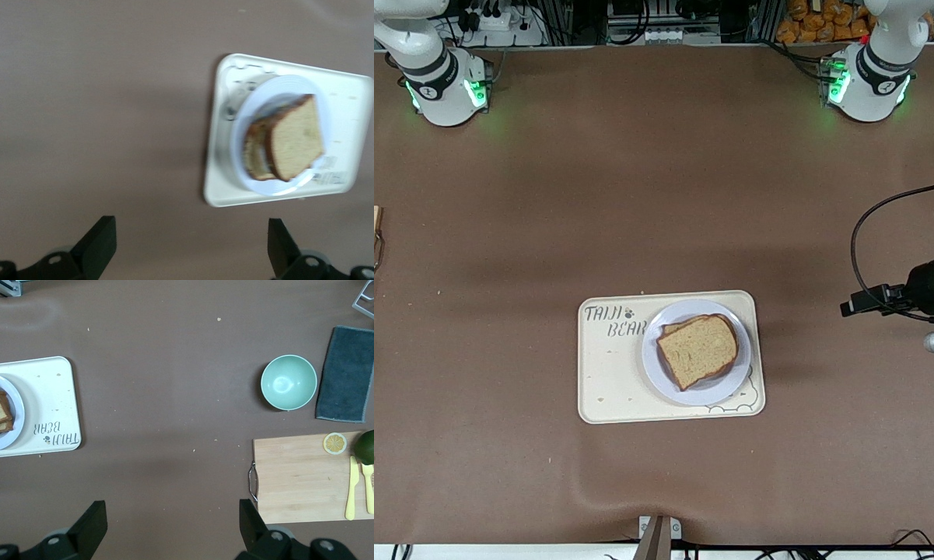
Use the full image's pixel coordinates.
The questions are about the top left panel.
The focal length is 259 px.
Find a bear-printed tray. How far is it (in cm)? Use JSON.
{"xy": [350, 130], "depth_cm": 57.9}
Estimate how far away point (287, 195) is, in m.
0.544
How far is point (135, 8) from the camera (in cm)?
35.2
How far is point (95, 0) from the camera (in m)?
0.330
